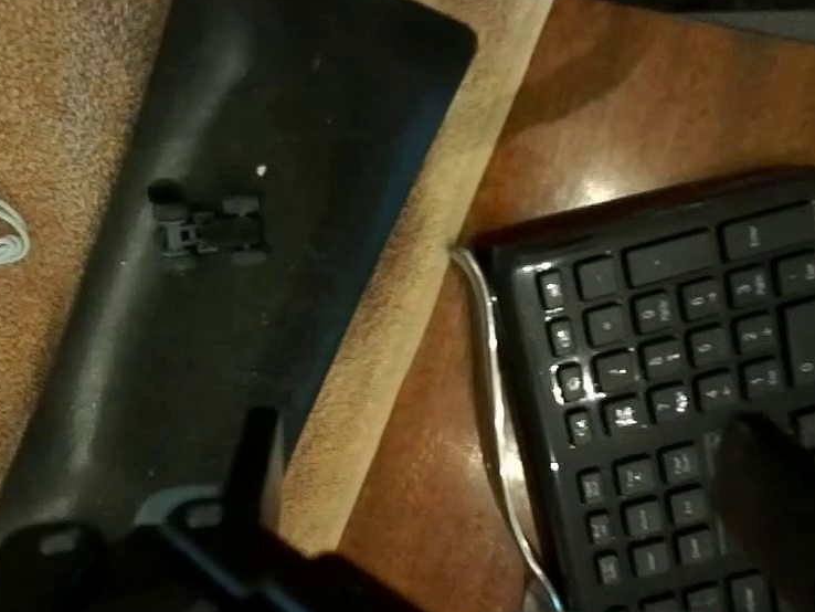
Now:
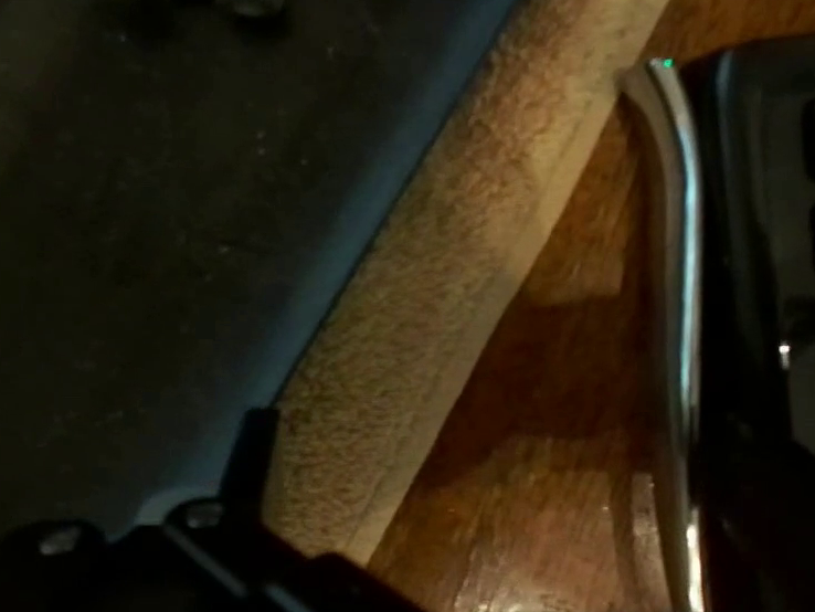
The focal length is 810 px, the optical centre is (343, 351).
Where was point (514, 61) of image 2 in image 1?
[391, 256]
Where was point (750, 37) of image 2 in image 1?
[514, 219]
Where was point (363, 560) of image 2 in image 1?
[348, 509]
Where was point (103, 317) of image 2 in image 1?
[198, 416]
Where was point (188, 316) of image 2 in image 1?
[241, 410]
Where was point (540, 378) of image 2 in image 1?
[427, 408]
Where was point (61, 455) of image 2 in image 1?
[190, 486]
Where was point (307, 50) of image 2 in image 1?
[281, 267]
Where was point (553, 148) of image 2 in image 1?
[418, 293]
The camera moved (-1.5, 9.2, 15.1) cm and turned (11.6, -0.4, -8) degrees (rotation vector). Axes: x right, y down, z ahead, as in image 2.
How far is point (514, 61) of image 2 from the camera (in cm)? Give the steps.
In image 1: (391, 256)
Lens distortion: small
Without the rotation = (391, 256) rotated by (-11.6, 0.4, 8) degrees = (398, 428)
Parallax in y = 428 − 61 = 367 px
Pixels from centre = 428 − 351 = 77 px
Depth = (focal length × move down − pixels from centre × move ahead) ÷ parallax = (810 × 9.2 − 77 × 15.1) ÷ 367 = (7452 − 1162.7) ÷ 367 = 6289.3 ÷ 367 = 17.1 cm
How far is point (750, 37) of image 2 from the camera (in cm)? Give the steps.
In image 1: (514, 219)
Lens distortion: small
Without the rotation = (514, 219) rotated by (-11.6, 0.4, 8) degrees = (523, 409)
Parallax in y = 409 − 37 = 372 px
Pixels from centre = 409 − 351 = 58 px
Depth = (focal length × move down − pixels from centre × move ahead) ÷ parallax = (810 × 9.2 − 58 × 15.1) ÷ 372 = (7452 − 875.8) ÷ 372 = 6576.2 ÷ 372 = 17.7 cm
